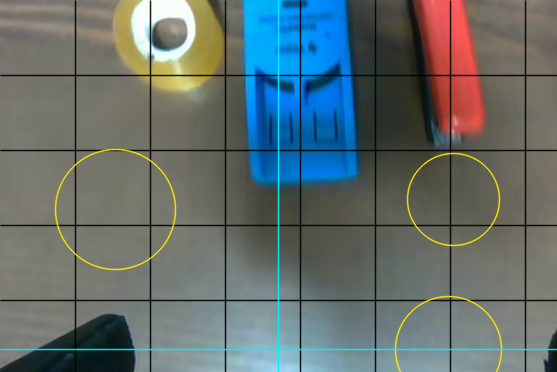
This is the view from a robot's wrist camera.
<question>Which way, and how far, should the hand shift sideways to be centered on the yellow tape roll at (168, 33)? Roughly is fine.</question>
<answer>Left: 9 centimeters</answer>
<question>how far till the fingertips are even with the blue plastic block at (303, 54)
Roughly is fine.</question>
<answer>15 centimeters</answer>
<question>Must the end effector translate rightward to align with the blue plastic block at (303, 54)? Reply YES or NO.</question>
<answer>NO</answer>
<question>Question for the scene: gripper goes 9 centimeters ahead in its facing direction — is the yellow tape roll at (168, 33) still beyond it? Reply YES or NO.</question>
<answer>YES</answer>
